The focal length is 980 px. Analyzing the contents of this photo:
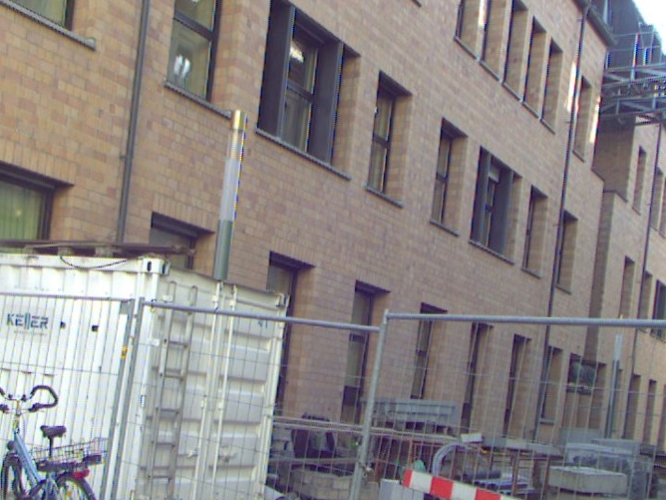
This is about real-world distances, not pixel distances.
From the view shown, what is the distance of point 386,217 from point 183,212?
6323 millimetres

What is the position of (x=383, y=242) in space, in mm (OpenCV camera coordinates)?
(936, -113, 19366)

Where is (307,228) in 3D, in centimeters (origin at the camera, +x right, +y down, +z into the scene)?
(-45, -33, 1685)

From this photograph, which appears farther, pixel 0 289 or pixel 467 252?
pixel 467 252

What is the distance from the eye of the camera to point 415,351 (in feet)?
68.3

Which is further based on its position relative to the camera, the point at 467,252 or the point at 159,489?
the point at 467,252

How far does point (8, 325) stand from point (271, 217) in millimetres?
7444

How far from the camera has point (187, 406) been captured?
8659 mm

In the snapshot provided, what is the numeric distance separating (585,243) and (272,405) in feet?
75.3

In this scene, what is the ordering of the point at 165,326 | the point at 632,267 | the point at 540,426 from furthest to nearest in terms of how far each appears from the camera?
the point at 632,267 > the point at 540,426 > the point at 165,326

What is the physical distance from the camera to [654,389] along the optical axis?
4170cm

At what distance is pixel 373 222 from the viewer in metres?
18.9

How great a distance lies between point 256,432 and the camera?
9825mm

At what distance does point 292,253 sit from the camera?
54.0 feet

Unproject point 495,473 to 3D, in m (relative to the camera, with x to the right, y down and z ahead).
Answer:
(2.26, 3.00, 13.77)

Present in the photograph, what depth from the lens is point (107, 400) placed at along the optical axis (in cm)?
821

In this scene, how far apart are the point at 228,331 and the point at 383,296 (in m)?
10.8

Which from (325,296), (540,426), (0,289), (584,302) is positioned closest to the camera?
(0,289)

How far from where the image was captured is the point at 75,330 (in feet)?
27.8

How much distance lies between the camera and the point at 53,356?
8530 millimetres

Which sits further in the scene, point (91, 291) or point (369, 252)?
point (369, 252)

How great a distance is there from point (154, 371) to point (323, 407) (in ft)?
31.3

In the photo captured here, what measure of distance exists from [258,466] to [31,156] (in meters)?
4.48
